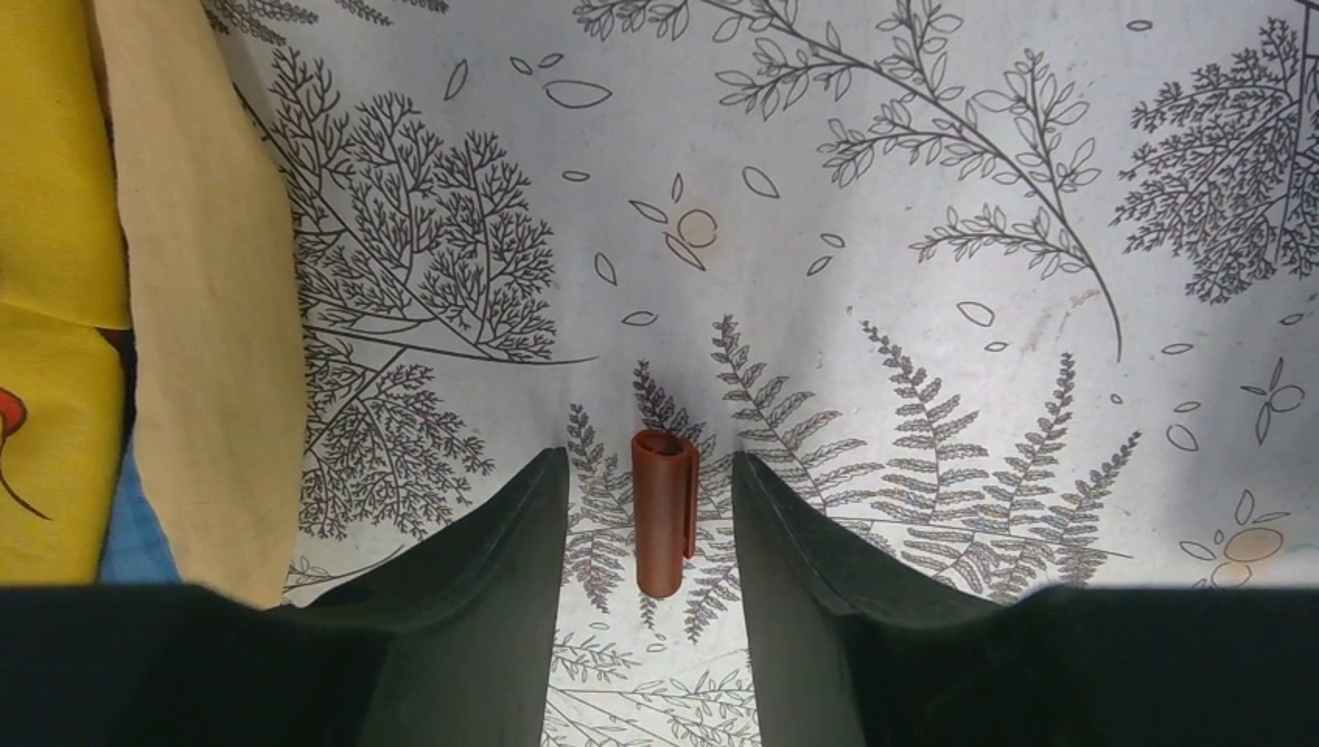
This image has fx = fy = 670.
Find the distance between the red-brown marker cap at <666, 458> and the camera. I need it in centimetres. 13.7
Looking at the picture, what's the actual width of the red-brown marker cap at <666, 458> in centimetres? 1.4
